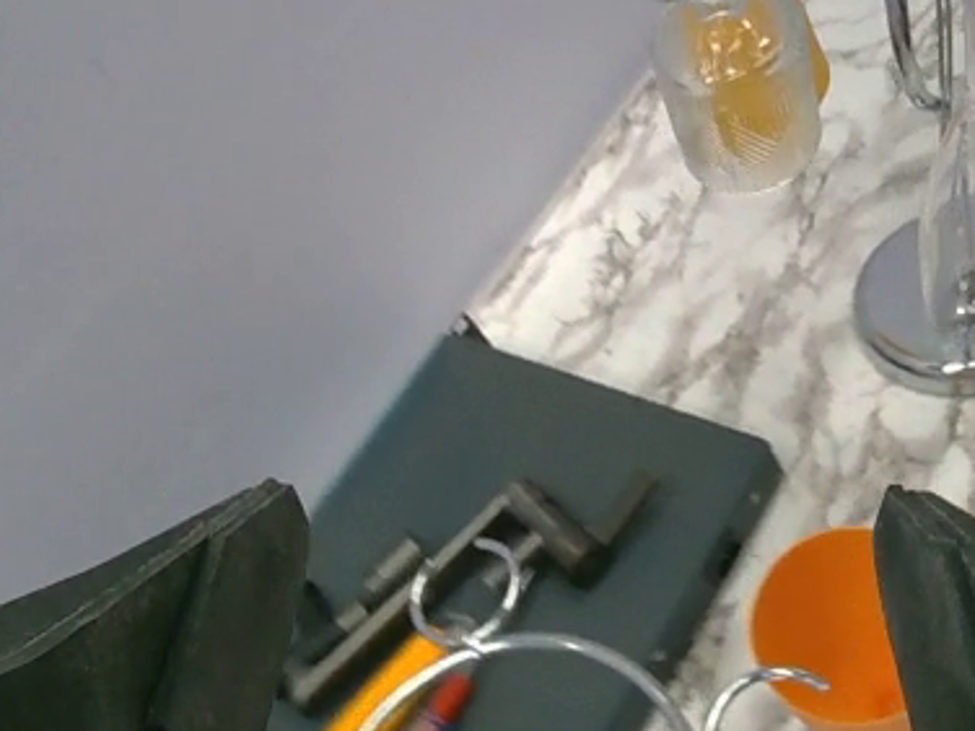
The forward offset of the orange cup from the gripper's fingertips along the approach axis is 131 millimeters.
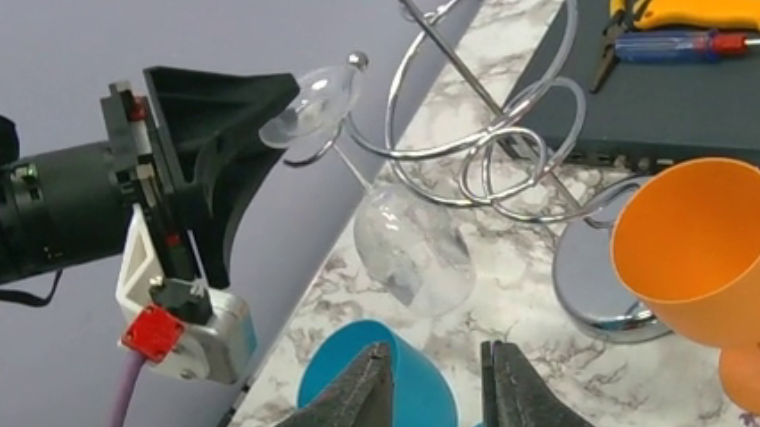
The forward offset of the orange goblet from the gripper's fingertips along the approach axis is 185 millimeters.
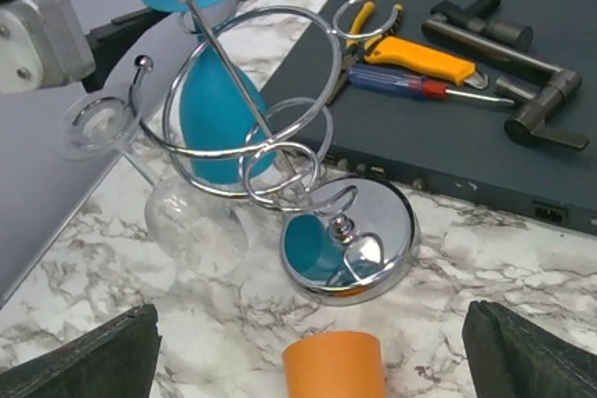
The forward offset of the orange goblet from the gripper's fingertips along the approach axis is 119 millimeters.
